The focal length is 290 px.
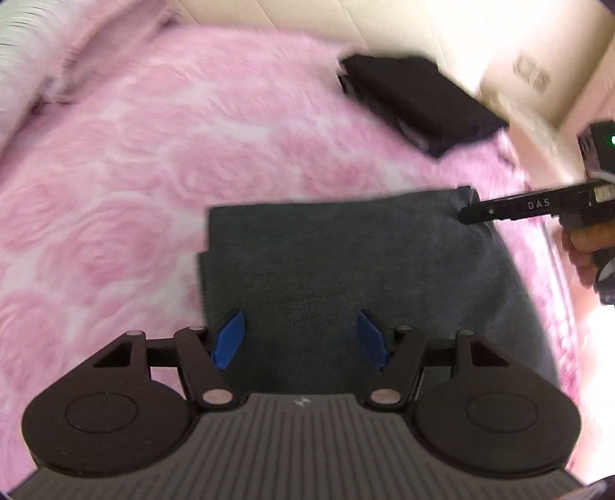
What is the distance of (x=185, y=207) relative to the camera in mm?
248

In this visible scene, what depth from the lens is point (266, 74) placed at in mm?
400

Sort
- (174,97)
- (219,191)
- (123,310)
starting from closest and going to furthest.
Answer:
(123,310), (219,191), (174,97)

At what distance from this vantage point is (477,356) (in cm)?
8.2

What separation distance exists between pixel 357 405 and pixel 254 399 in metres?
0.025

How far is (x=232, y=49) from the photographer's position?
440 mm

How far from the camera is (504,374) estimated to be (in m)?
0.061

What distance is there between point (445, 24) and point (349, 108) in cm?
46.8

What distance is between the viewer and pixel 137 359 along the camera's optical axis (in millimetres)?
73

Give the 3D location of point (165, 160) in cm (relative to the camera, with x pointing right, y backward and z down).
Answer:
(-15.3, -27.3, -9.8)

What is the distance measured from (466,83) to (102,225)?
35.69 inches

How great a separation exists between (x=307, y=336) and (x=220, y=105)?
317 mm

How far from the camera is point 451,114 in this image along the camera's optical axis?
36.6 cm

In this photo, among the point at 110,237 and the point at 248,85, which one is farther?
the point at 248,85

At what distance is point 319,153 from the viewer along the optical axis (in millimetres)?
318

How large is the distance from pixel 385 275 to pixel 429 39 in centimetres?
66.5

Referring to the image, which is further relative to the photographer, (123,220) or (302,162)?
(302,162)

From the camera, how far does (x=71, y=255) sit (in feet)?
0.645

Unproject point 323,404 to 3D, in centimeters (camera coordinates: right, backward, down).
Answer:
(0.4, -6.2, 3.7)

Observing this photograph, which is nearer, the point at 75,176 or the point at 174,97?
the point at 75,176

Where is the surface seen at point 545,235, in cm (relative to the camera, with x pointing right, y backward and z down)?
(38.3, -34.0, -2.4)

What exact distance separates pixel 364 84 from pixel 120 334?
40.7 centimetres

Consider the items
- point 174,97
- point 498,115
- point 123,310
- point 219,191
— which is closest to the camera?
point 123,310
